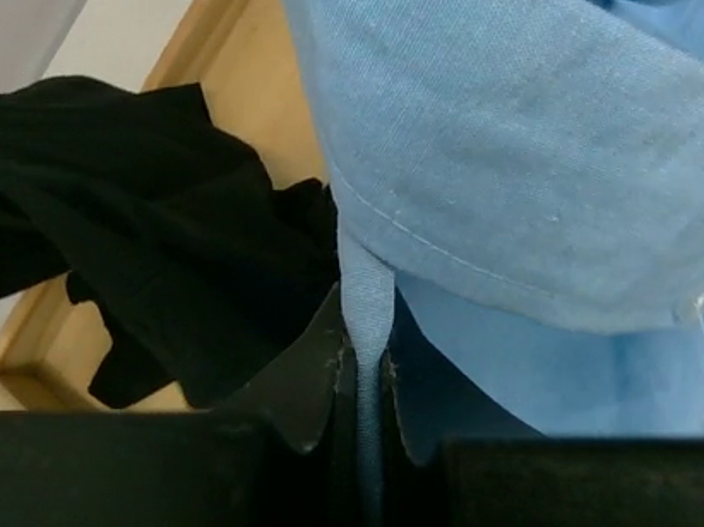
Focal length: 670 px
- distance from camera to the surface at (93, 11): 69cm
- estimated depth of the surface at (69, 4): 72cm
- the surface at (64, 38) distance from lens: 71cm
